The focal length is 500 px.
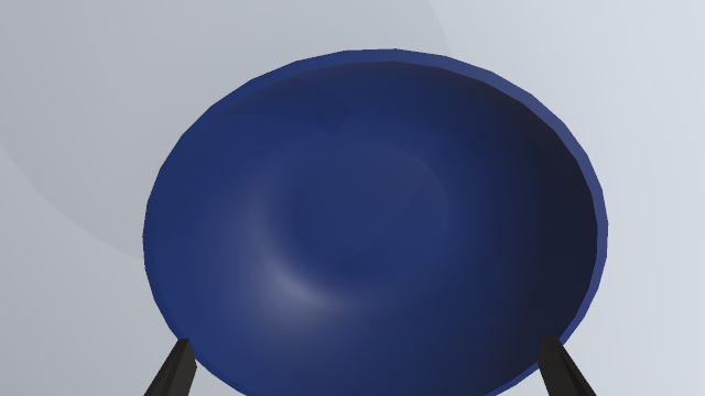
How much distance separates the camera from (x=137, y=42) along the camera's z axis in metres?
0.16

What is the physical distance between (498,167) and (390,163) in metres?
0.04

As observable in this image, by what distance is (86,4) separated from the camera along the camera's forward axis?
0.15 meters

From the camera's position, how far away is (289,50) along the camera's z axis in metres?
0.16

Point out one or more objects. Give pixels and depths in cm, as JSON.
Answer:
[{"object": "bowl", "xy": [375, 230], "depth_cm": 19.0}]

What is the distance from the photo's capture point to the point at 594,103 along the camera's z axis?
6.66 inches

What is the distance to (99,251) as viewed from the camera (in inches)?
7.87

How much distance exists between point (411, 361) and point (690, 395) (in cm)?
15.0

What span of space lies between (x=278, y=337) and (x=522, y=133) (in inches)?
4.61

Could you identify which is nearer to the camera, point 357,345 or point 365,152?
point 365,152

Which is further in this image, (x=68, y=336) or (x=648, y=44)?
(x=68, y=336)

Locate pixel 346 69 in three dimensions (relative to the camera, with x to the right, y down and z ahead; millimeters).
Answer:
(-2, -34, 132)

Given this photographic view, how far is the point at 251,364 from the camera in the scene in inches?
7.25

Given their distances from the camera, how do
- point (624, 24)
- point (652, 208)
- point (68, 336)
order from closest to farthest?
point (624, 24), point (652, 208), point (68, 336)

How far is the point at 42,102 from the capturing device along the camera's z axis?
0.556 ft

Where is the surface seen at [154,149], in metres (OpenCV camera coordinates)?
(-0.070, -0.017, 0.178)

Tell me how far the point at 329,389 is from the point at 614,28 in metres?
0.16

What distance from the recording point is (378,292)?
0.20 m
